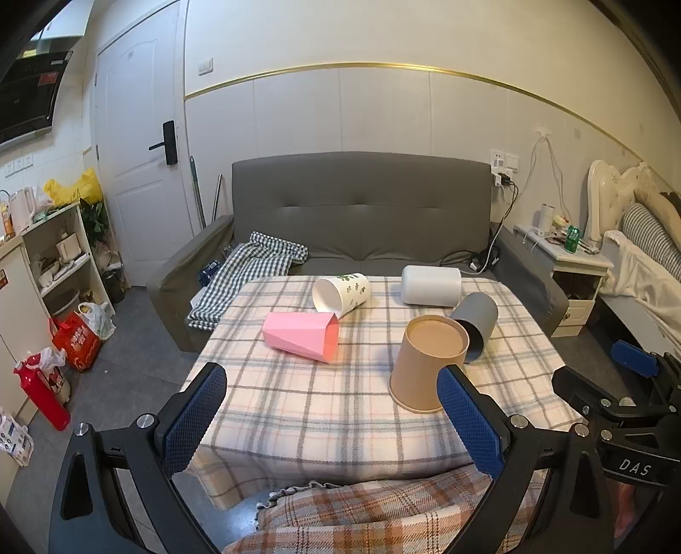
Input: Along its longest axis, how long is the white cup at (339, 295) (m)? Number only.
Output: 0.098
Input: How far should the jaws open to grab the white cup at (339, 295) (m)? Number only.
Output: 0.061
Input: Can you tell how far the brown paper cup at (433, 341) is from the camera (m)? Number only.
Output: 0.263
